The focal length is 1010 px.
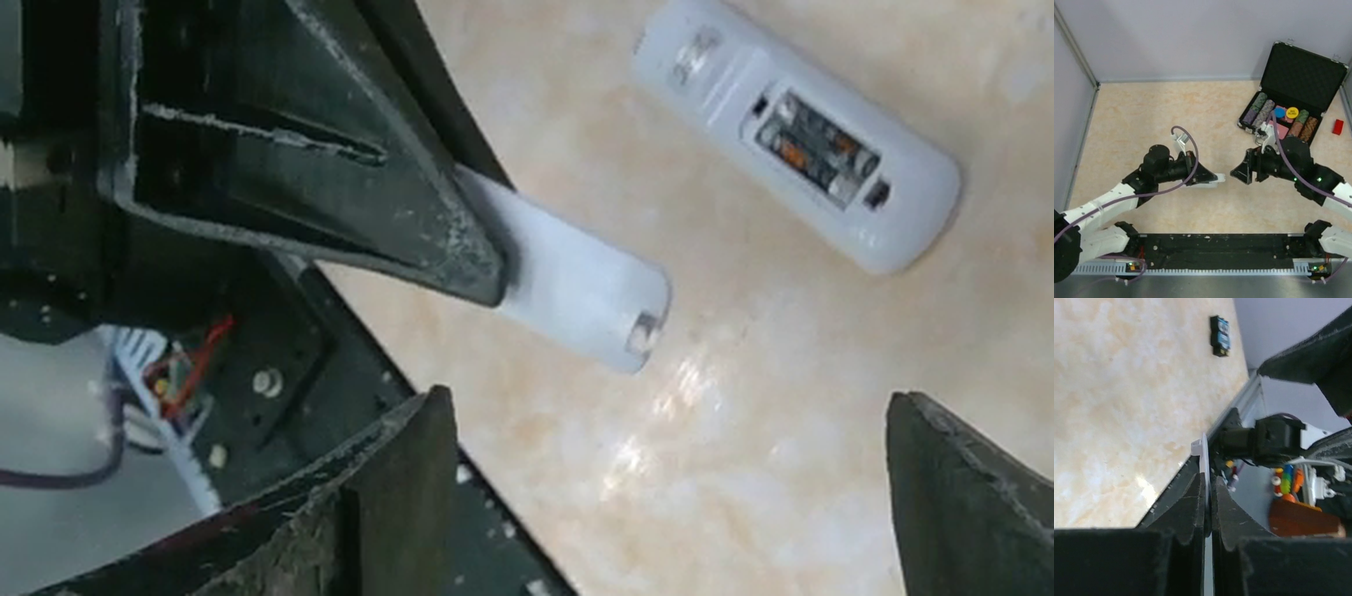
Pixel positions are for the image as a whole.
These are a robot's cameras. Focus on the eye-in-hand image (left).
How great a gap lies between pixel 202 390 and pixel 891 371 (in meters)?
0.357

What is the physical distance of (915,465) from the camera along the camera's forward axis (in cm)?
12.5

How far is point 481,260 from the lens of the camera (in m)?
0.205

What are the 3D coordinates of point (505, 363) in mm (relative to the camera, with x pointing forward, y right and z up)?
(428, -7, -27)

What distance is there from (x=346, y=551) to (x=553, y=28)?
0.364 m

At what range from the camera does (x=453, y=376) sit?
1.461 ft

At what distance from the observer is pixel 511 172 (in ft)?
1.446

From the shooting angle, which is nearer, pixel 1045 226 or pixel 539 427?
pixel 1045 226

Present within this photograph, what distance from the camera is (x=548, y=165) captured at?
429 mm

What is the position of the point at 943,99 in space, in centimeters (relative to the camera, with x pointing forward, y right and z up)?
(32.2, 14.1, 6.8)

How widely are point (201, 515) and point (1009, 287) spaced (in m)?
0.407

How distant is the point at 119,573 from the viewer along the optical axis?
9.1cm

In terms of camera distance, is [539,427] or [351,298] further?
[351,298]

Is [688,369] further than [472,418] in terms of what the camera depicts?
No

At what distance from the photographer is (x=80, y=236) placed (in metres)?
0.457

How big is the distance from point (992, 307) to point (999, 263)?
1.5cm

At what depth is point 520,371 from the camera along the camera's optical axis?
42.2 cm

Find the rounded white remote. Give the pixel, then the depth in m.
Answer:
(797, 130), 0.334 m
